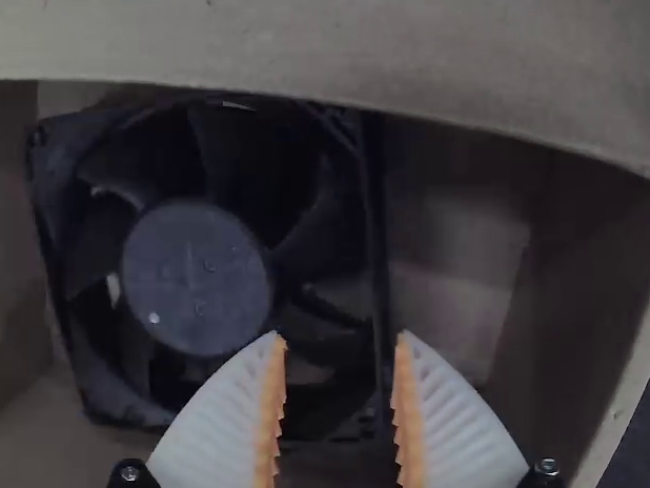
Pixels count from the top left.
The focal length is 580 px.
In three-dimensional space, how far apart are pixel (342,113) and pixel (221,180)?

About 3.4 centimetres, straight-line.

Estimate, in the real 3D scene, the distance from pixel (336,90) to pixel (107,68).

Around 3.1 centimetres.

In terms of distance to the camera, which is greater: pixel (342,113) or pixel (105,463)?

I'd go with pixel (105,463).

Which of pixel (107,68) or pixel (221,180) is the shorter distance from the camera?

Pixel (107,68) sits closer.

Okay, pixel (64,388) versus pixel (411,386): which one's closer to the camera?

Pixel (411,386) is closer.

Could you check if pixel (336,90) is closer to the camera than 2.7 centimetres? True or false?

False

